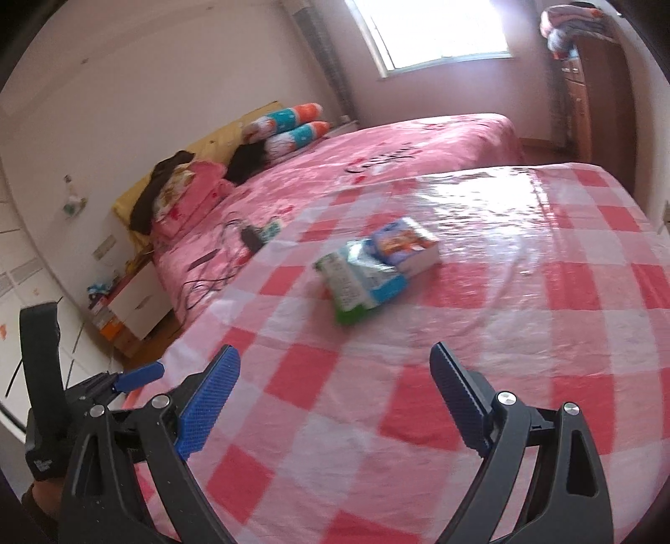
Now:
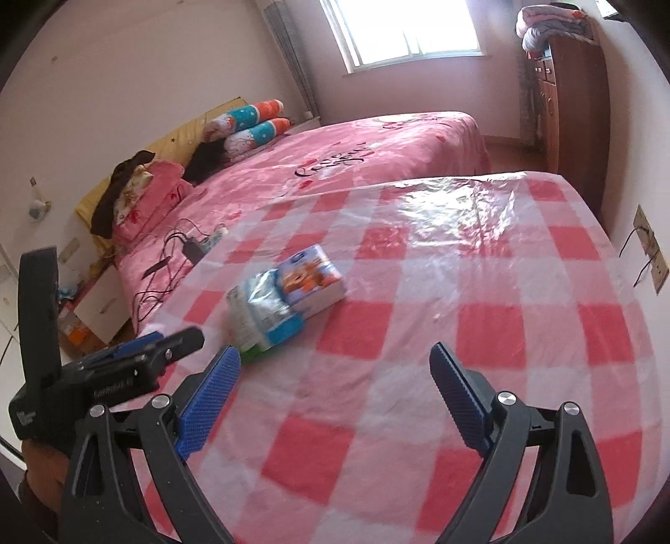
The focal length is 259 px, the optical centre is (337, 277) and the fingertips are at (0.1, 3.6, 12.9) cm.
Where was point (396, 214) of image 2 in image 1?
[467, 196]
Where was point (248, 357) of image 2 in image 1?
[352, 316]
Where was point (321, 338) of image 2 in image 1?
[426, 295]
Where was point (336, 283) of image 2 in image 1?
[435, 246]
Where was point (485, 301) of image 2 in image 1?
[561, 261]
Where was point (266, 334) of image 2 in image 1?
[372, 292]
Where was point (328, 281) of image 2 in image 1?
[428, 244]
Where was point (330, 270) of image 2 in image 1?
[428, 235]
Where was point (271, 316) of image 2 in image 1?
[377, 274]
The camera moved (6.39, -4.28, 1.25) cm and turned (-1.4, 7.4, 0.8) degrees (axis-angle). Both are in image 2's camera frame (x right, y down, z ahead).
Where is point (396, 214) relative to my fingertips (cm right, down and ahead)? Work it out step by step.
Match in image 1: (467, 196)
Lens distortion: too large to triangulate
Depth ≈ 31.9 cm
Right of the camera ≈ 7.5 cm
Down from the camera ≈ -8.1 cm
Offset = (right, down, depth) - fingertips = (7.5, -8.1, 31.9) - (0.1, 3.6, 12.9) = (7.4, -11.7, 19.0) cm
Would closing now pinch that exact spot? no
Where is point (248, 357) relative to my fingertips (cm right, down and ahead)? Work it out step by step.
Match in image 1: (352, 316)
Lens distortion: too large to triangulate
Depth ≈ 21.5 cm
Right of the camera ≈ -8.0 cm
Down from the camera ≈ 7.2 cm
Offset = (right, down, depth) - fingertips = (-8.0, 7.2, 21.5) - (0.1, 3.6, 12.9) = (-8.1, 3.6, 8.6) cm
Would closing now pinch that exact spot? no
